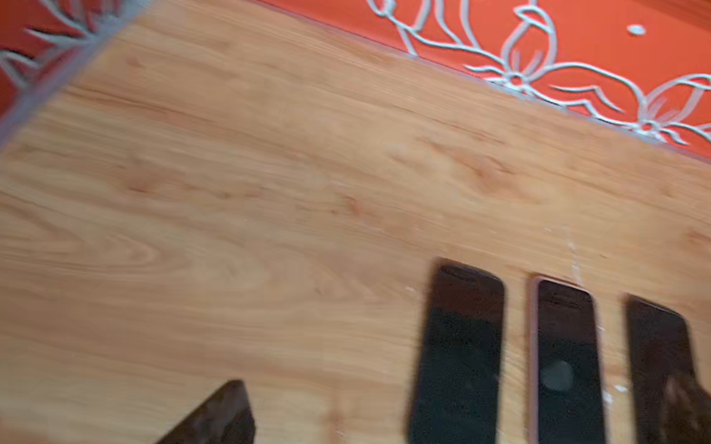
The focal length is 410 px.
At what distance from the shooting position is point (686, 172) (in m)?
0.530

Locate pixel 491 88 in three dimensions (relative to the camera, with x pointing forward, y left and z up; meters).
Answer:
(0.555, -0.196, 0.180)

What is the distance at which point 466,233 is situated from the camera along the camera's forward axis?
43.4 centimetres

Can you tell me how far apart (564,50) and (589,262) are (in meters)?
0.282

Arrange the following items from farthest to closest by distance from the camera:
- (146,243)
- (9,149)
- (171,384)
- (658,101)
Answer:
1. (658,101)
2. (9,149)
3. (146,243)
4. (171,384)

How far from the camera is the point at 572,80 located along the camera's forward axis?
54.5 cm

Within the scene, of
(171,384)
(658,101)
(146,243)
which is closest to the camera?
(171,384)

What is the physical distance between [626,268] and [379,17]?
17.47 inches

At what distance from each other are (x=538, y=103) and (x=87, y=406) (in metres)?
0.589

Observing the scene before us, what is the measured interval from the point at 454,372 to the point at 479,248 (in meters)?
0.124

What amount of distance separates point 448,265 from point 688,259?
33.0 centimetres

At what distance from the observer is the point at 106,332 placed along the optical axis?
361 mm

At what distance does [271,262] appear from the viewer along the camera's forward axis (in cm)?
39.8

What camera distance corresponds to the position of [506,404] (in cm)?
35.8

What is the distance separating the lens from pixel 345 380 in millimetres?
357

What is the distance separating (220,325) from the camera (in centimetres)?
36.9

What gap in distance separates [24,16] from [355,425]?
0.466 metres

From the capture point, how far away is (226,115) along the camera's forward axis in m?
0.469

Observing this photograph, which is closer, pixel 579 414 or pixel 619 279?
pixel 579 414

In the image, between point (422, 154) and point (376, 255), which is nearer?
point (376, 255)

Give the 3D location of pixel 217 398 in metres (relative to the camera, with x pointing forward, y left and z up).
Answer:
(0.097, 0.026, -0.032)

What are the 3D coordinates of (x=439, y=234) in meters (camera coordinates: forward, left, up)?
(0.430, -0.091, -0.012)

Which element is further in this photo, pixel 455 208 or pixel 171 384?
pixel 455 208
